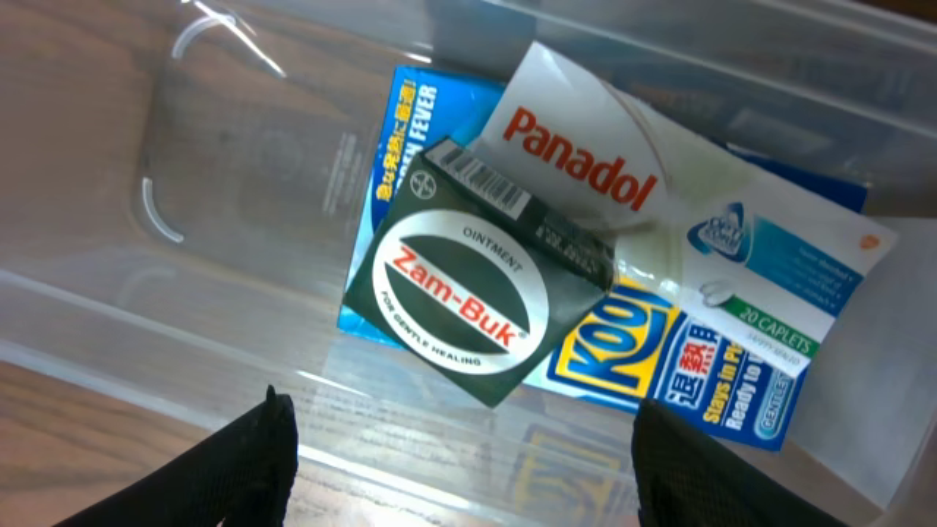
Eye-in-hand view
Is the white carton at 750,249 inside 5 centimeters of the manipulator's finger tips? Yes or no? No
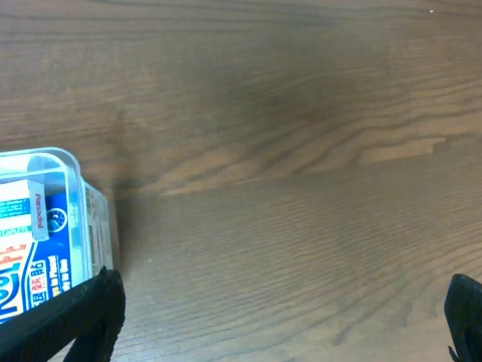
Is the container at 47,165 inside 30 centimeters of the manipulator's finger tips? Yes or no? Yes
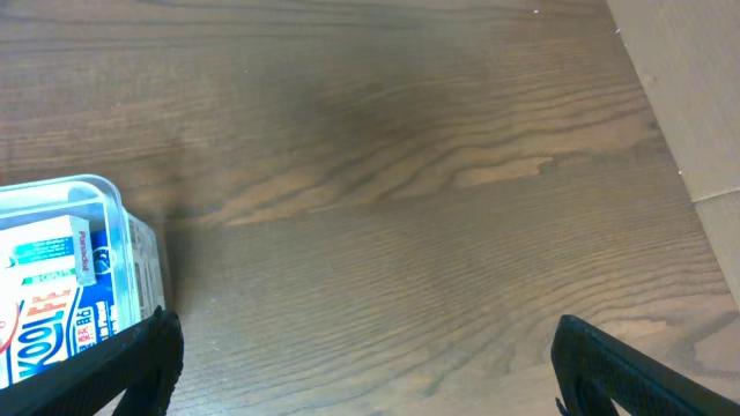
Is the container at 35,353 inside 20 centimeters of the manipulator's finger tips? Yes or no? No
